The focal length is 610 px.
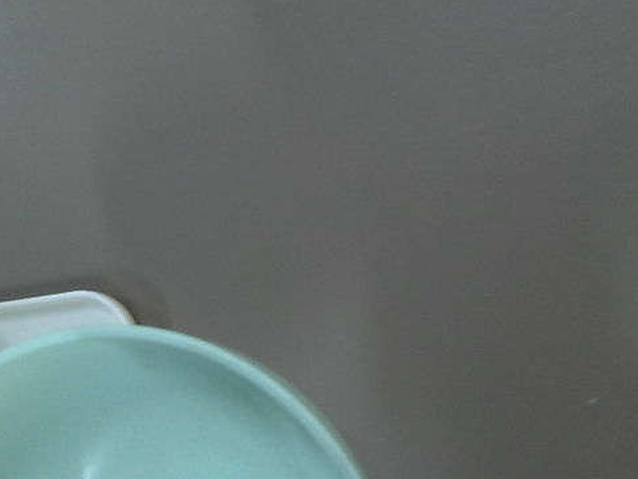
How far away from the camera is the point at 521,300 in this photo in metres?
0.283

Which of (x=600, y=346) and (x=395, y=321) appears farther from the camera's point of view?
(x=395, y=321)

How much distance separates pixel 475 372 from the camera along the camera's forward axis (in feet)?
0.960

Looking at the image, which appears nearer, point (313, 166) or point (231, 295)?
point (313, 166)

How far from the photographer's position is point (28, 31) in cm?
37.3

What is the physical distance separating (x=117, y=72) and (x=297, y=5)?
11.3 centimetres

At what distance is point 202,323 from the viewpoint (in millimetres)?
343

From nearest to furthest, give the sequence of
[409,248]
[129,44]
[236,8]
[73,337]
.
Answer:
[73,337], [409,248], [236,8], [129,44]

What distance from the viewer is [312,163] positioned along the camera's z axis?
316 mm

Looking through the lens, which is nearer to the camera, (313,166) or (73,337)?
(73,337)

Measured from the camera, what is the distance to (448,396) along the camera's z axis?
0.298 metres

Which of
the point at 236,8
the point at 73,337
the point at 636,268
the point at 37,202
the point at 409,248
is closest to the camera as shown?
the point at 73,337

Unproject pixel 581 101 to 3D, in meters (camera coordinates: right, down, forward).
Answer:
(0.116, -0.061, 0.270)

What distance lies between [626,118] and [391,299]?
0.134 meters

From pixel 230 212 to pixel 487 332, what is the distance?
0.485 ft

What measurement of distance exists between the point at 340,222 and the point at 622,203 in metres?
0.131

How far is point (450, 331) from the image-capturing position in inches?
11.64

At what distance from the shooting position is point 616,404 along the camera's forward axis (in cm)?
27.2

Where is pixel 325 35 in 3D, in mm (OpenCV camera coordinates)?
(3, -102, 309)

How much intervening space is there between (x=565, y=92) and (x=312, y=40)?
0.125 metres

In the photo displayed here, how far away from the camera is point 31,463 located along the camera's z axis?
0.638 ft

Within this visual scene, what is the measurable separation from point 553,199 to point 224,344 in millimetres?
187

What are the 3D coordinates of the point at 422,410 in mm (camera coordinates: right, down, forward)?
(52, 86, 303)
